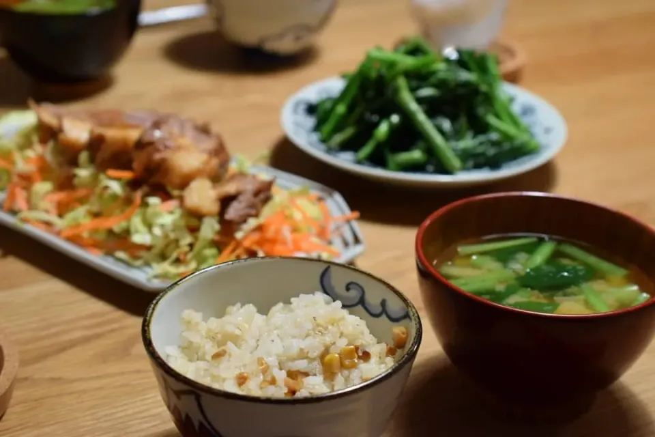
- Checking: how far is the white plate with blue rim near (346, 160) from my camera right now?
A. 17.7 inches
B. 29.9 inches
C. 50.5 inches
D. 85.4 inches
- B
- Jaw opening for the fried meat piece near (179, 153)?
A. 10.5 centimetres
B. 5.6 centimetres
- B
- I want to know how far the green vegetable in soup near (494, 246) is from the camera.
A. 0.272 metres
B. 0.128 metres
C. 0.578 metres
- C
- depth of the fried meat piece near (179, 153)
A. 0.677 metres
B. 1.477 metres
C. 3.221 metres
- A
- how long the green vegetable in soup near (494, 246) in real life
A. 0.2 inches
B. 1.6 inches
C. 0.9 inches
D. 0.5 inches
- B
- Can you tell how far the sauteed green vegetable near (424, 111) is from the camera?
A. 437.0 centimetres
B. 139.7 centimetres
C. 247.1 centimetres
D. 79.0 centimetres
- D
